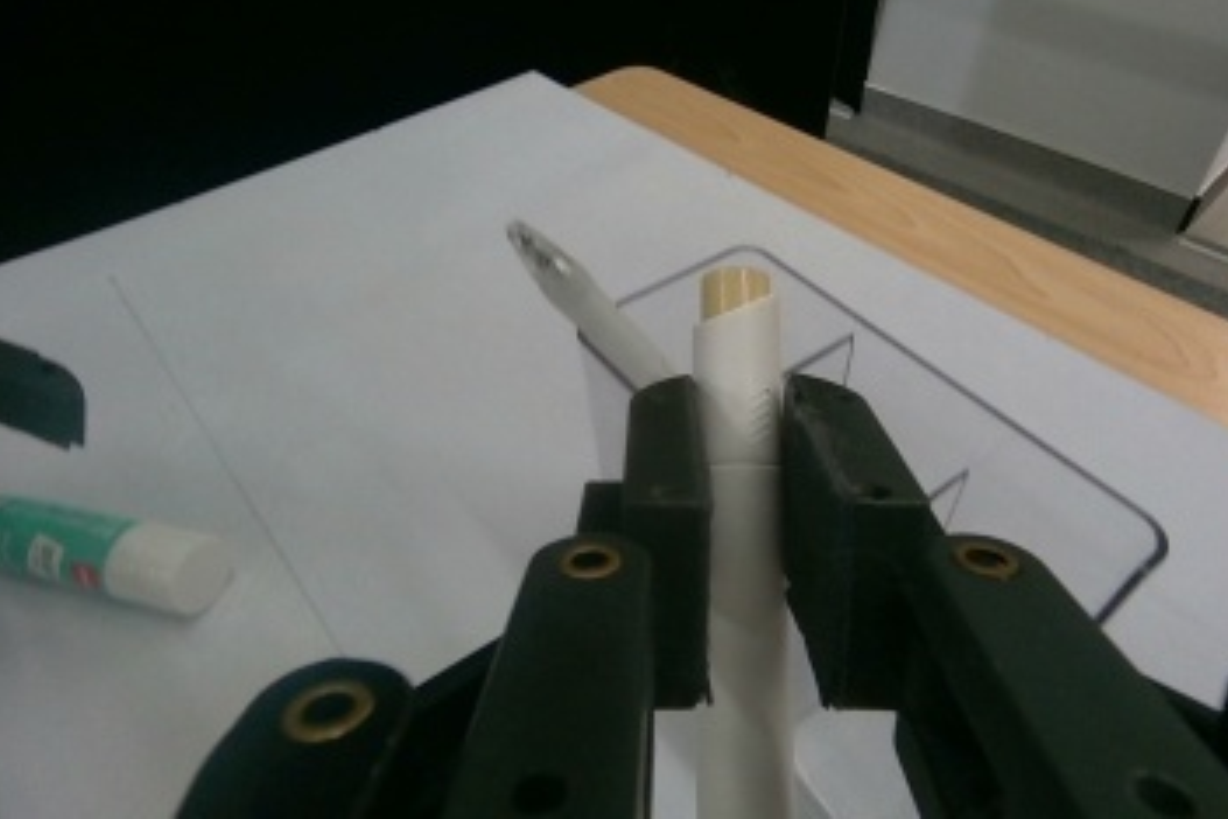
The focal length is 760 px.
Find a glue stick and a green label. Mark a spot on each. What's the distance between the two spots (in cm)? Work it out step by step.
Glue stick: at (148, 565), depth ≈ 23.8 cm
Green label: at (43, 540), depth ≈ 24.4 cm
Offset in the image plane ≈ 3.9 cm
Depth offset = 24.4 - 23.8 = 0.6 cm
Total distance = √(offset in the image plane² + depth offset²) = √(3.9² + 0.6²) = 3.9 cm
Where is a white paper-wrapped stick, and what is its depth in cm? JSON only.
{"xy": [743, 565], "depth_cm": 8.9}
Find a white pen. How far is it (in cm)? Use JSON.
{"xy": [610, 334], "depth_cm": 18.7}
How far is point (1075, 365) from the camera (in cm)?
32.2
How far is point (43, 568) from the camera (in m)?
0.243
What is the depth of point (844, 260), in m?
0.380
